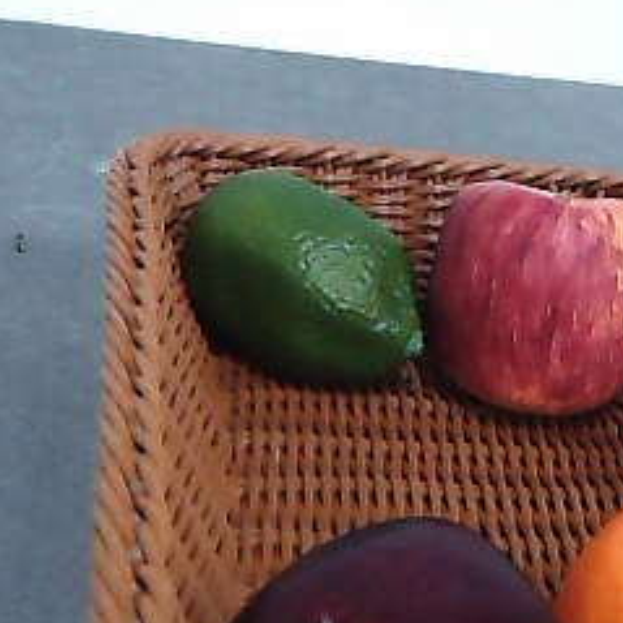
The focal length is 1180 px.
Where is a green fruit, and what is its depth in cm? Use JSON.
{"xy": [298, 280], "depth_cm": 34.8}
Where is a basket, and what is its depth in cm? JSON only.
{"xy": [233, 467], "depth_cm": 33.2}
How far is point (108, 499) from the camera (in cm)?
22.8
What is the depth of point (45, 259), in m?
0.446
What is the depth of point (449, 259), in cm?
35.7
